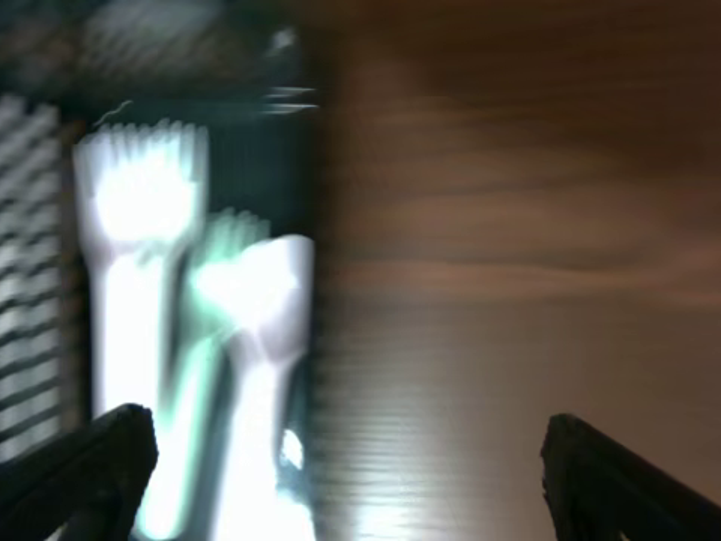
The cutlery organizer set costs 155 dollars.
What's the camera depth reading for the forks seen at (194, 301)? 21.5 cm
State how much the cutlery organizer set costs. The cutlery organizer set costs 155 dollars.
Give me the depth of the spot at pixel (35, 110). 16.8 cm
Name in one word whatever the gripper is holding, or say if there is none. Nothing
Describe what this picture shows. A blurry view from a gripper shows pale forks and another pale utensil in a dark tray beside a brown wooden surface.
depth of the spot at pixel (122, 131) 20.9 cm
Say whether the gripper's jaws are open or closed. Wide open
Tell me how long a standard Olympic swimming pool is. A standard Olympic swimming pool is 50 metres long.
